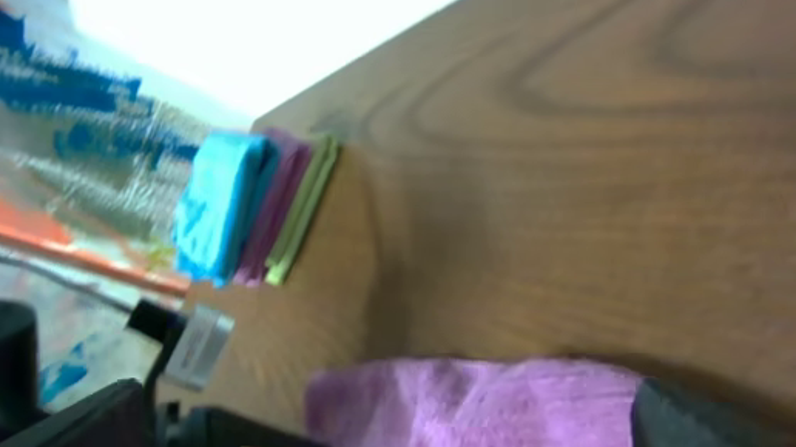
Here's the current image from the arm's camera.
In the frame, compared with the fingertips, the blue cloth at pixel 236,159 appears higher.
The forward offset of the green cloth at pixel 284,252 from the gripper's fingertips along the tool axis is 0.36 m.
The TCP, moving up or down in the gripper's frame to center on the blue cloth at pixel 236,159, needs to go 0.06 m down.
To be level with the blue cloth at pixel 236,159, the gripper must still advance 0.38 m.
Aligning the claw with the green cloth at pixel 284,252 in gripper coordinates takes 0.10 m to the left and 0.15 m down.
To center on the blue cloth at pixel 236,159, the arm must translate left.
